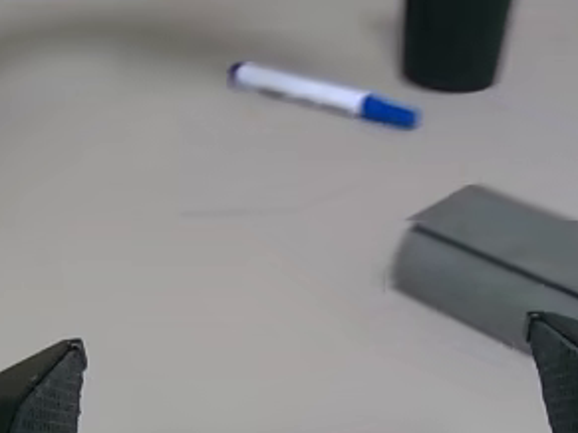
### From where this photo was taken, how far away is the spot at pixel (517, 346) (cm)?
It's roughly 27.3 cm from the lens.

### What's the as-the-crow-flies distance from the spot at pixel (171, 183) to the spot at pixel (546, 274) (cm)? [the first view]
Just about 18.5 cm.

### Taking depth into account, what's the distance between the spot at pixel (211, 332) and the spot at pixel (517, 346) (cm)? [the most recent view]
It's about 10.9 cm.

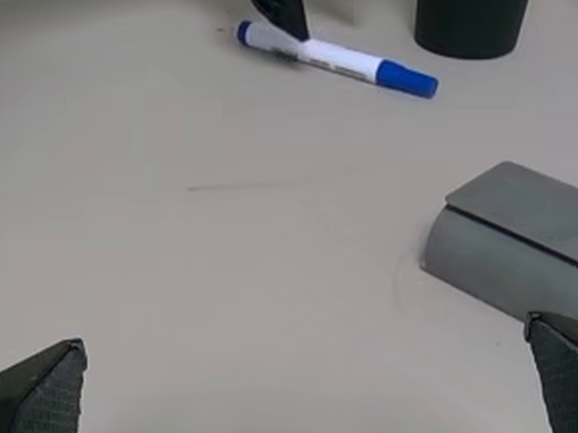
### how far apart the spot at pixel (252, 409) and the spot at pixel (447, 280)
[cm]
About 9.3 cm, straight-line.

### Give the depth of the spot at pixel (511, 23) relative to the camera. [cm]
Approximately 45.8 cm.

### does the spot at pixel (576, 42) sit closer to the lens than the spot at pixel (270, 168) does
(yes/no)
no

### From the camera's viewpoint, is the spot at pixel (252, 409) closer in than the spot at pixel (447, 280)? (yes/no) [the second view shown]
yes

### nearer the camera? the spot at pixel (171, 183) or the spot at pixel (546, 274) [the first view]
That's the spot at pixel (546, 274).

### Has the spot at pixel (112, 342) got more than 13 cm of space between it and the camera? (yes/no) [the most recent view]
yes

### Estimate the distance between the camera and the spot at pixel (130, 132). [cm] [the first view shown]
42.3 cm or so.

